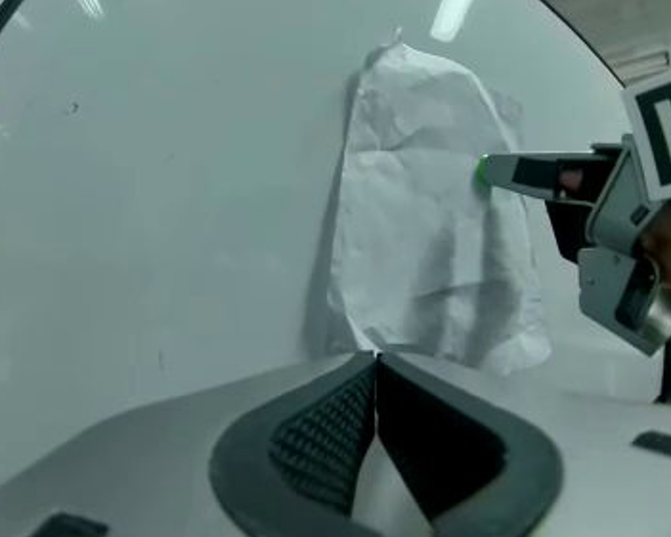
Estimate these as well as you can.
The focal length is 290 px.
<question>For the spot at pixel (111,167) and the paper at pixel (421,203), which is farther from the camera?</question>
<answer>paper at pixel (421,203)</answer>
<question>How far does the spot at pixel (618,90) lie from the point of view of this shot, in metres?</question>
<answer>0.445</answer>
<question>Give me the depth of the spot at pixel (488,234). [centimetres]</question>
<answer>23.7</answer>
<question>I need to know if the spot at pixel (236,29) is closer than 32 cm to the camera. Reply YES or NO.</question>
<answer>YES.</answer>
